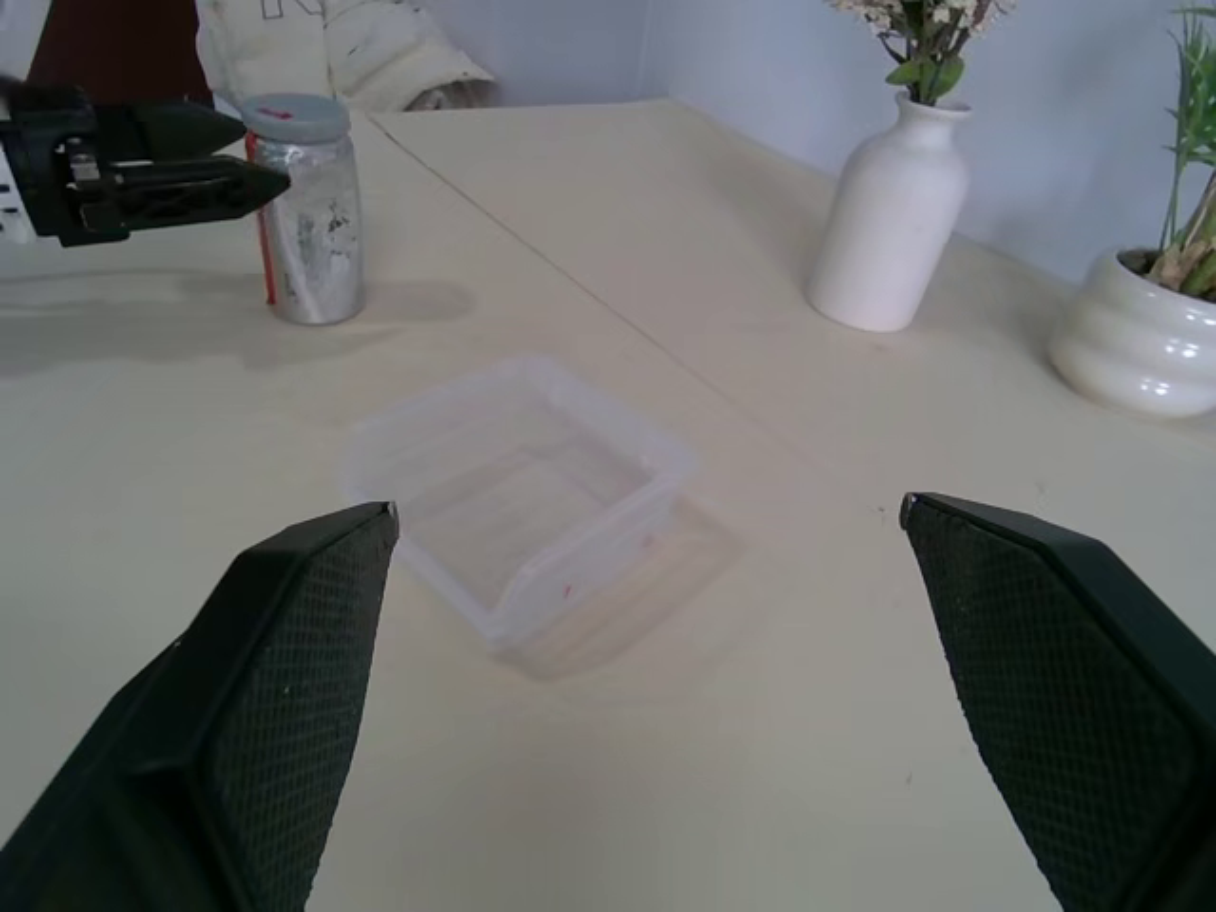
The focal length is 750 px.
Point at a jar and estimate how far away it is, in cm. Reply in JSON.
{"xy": [310, 227], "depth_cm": 37.2}
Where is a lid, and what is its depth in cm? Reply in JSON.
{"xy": [289, 118], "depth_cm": 34.3}
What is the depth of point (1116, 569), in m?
0.07
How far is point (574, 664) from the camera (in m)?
0.26
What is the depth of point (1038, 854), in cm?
7.2
